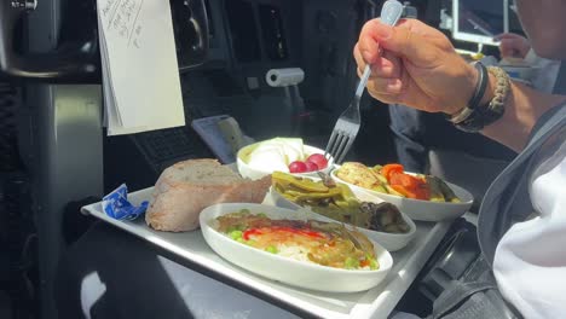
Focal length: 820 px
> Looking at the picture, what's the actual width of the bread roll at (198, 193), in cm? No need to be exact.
~7 cm
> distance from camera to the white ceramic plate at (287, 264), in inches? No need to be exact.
~28 in
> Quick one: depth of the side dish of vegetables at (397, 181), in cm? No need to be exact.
~98 cm
